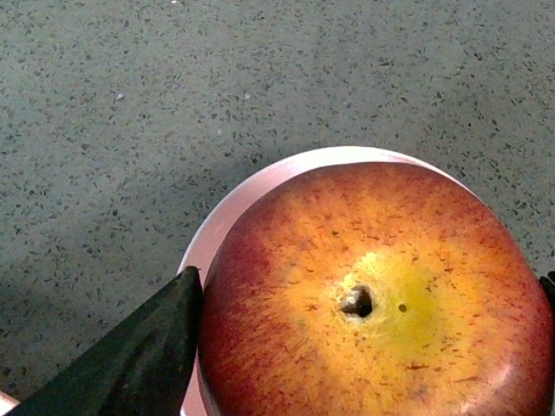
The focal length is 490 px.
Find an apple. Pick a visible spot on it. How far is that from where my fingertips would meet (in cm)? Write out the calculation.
Where the fingertips would meet: pixel (364, 285), depth ≈ 10.2 cm
Apple: pixel (375, 335), depth ≈ 7.9 cm
Forward = object depth - fingertip depth = 7.9 - 10.2 = -2.3 cm
Right of the fingertips ≈ 0.0 cm
Down from the fingertips ≈ 0.3 cm
Straight-line distance = √(forward² + right² + down²) = √((-2.3)² + 0.0² + 0.3²) = 2.3 cm
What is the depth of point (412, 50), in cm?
25.5
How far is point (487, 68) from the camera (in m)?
0.253
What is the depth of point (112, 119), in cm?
22.4
